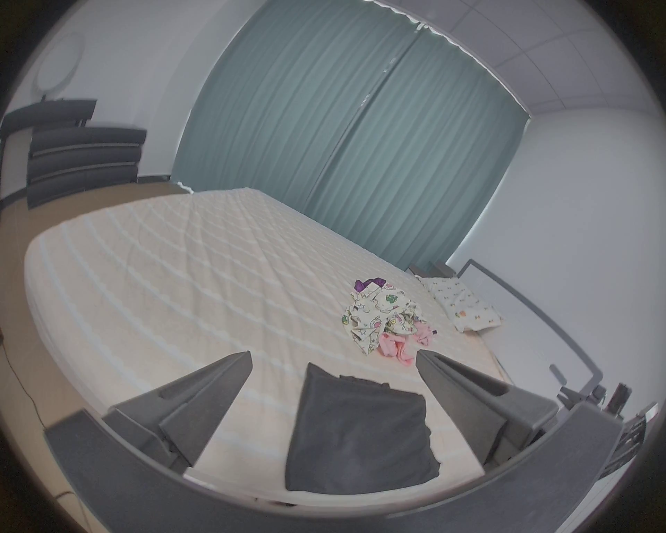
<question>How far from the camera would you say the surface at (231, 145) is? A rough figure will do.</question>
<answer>approximately 143 centimetres</answer>
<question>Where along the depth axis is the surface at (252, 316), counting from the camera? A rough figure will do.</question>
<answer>approximately 37 centimetres</answer>
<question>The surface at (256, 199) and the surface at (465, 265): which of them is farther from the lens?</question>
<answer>the surface at (465, 265)</answer>
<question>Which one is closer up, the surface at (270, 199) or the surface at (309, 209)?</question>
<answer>the surface at (270, 199)</answer>
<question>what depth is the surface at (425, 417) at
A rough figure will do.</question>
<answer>approximately 31 centimetres</answer>
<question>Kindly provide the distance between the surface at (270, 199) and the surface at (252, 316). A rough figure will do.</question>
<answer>approximately 113 centimetres</answer>
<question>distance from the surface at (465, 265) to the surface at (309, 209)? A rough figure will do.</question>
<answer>approximately 162 centimetres</answer>
